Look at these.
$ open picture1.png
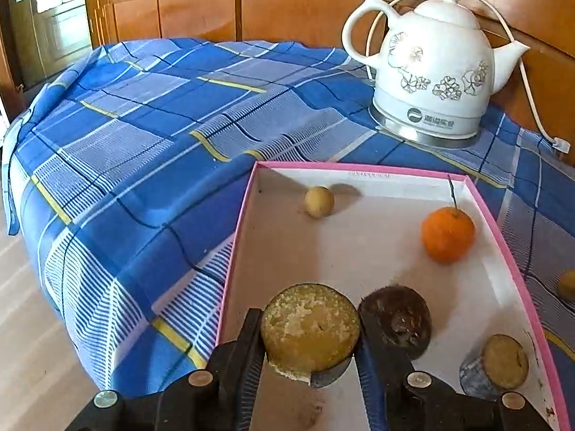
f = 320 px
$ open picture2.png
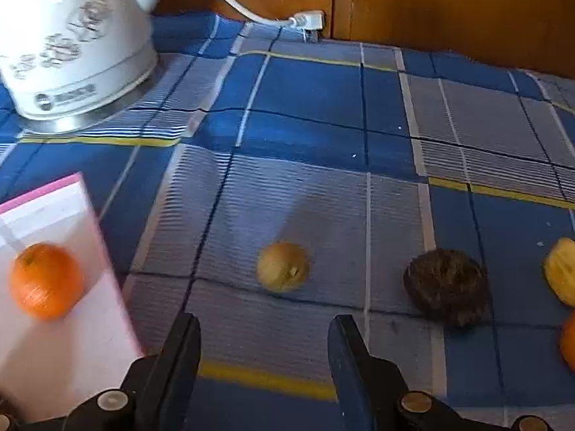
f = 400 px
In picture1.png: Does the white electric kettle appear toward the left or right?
right
